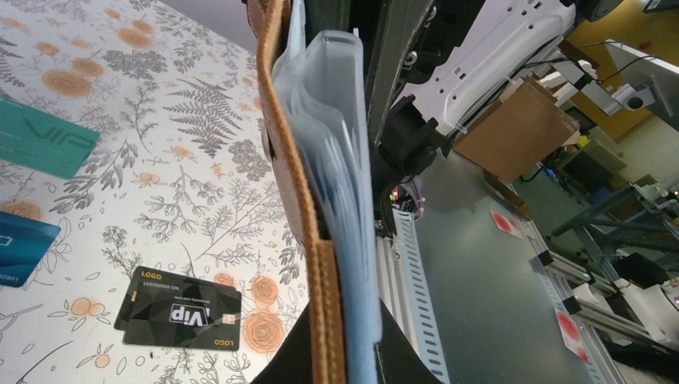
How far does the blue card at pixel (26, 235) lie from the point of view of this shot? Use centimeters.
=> That's 25 cm.
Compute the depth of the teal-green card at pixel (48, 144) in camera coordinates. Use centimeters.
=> Roughly 31 cm.
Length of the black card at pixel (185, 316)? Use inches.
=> close to 3 in
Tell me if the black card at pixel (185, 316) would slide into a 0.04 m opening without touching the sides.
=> no
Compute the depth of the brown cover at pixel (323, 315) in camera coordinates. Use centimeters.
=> 6 cm or so.
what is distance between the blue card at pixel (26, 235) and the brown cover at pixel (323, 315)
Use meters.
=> That's roughly 0.30 m.
